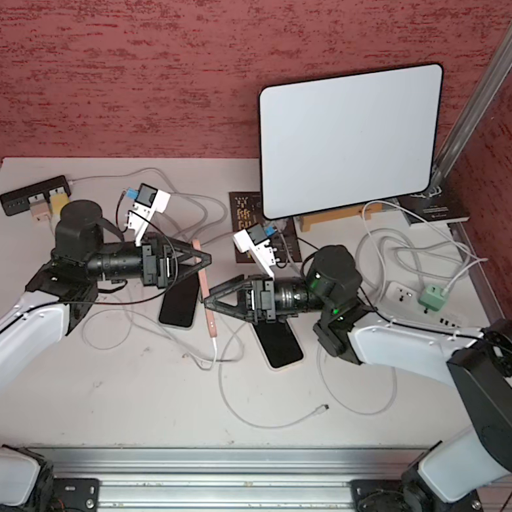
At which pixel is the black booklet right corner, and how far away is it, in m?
(438, 205), 1.142 m
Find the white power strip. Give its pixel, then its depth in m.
(396, 298), 0.966 m
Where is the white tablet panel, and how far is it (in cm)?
(351, 140), 105.9 cm
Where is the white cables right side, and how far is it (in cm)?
(392, 234), 111.2 cm
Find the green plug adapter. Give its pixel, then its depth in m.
(432, 297), 0.922 m
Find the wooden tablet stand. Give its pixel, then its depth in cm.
(306, 222), 107.4 cm
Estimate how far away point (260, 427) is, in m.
0.837
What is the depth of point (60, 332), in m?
0.602
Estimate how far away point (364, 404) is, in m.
0.860
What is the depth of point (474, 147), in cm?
113.6
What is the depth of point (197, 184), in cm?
123.2
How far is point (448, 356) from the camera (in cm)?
50.7
